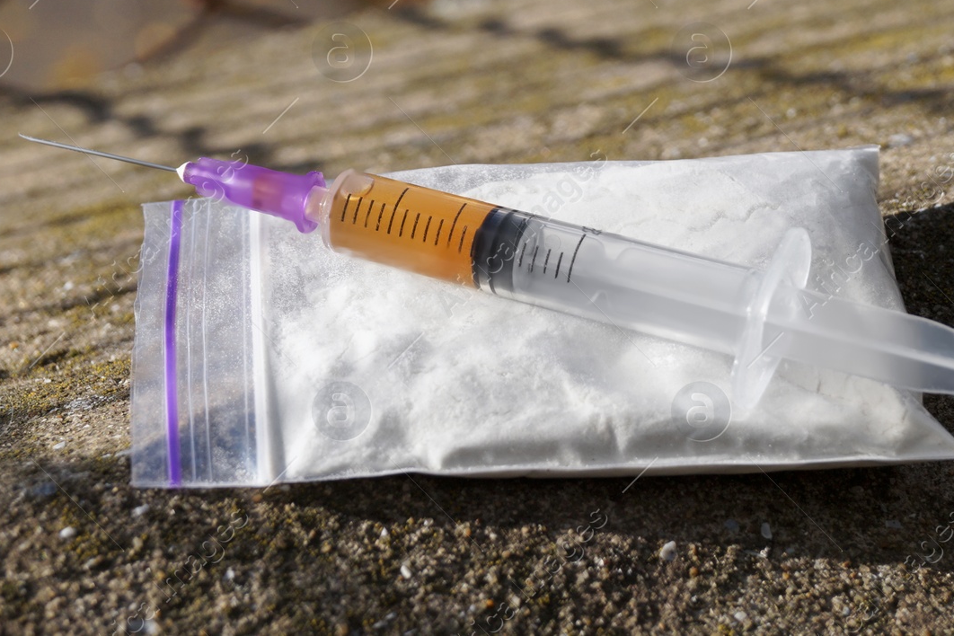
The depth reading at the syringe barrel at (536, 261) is 19.0 centimeters.
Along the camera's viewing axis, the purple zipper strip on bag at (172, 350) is 18.5 centimeters out.
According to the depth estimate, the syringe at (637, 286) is 18.7 centimeters from the camera.
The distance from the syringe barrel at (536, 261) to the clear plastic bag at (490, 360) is 1.7 centimeters.
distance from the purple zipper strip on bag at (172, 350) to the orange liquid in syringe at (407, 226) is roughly 3.8 centimeters
